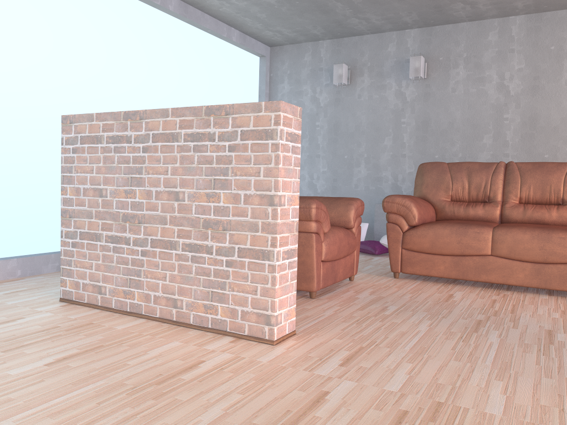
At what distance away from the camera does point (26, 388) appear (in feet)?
5.32

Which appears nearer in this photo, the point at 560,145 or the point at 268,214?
the point at 268,214

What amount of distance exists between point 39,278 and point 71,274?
86 centimetres

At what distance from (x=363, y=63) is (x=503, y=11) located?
5.03ft

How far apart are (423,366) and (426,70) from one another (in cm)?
415

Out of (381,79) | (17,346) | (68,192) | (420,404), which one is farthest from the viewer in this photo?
(381,79)

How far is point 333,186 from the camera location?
5922 mm

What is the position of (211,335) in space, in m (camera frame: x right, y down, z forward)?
(-0.33, 0.56, 2.26)

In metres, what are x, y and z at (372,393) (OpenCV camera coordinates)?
(0.30, 0.61, 1.66)

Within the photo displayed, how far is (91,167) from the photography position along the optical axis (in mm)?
2656

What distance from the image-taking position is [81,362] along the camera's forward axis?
6.13 ft

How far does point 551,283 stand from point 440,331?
1364 mm

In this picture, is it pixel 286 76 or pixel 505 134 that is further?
pixel 286 76

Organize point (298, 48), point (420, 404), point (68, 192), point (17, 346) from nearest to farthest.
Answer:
1. point (420, 404)
2. point (17, 346)
3. point (68, 192)
4. point (298, 48)

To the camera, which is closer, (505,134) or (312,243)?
(312,243)

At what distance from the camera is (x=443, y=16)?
4989mm

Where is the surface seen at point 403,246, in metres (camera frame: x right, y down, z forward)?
(0.92, 0.26, 3.77)

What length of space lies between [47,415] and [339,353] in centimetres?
111

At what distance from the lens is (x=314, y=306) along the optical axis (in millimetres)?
2852

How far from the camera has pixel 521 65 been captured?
193 inches

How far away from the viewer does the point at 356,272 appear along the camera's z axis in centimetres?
366

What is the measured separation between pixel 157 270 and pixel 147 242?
15cm

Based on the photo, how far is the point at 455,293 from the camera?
3358mm
